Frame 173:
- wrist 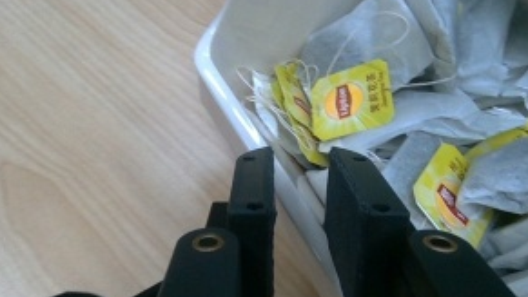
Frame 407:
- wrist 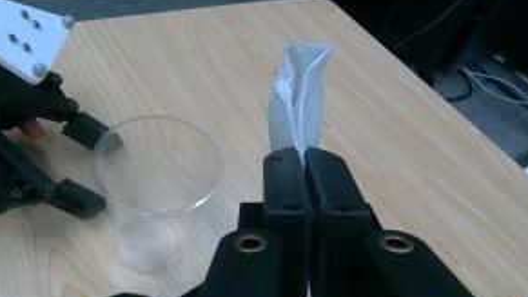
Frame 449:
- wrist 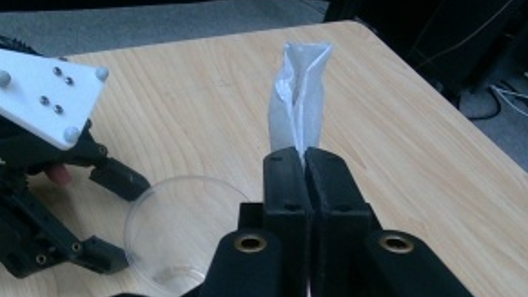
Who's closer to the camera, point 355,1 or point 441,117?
Point 441,117

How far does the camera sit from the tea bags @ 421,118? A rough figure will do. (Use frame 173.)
15 centimetres

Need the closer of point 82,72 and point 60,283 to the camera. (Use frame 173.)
Point 60,283

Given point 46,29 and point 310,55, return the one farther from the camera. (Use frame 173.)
Point 46,29

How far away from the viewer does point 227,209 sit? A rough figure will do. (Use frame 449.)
23 centimetres

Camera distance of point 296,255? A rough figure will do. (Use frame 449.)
8 centimetres

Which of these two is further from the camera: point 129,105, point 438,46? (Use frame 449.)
Point 438,46

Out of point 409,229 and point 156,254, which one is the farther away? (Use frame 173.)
Point 156,254

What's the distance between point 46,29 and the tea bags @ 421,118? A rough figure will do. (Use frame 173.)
20 centimetres

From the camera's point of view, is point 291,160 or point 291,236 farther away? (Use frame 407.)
Point 291,160

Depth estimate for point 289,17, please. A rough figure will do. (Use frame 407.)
55 centimetres

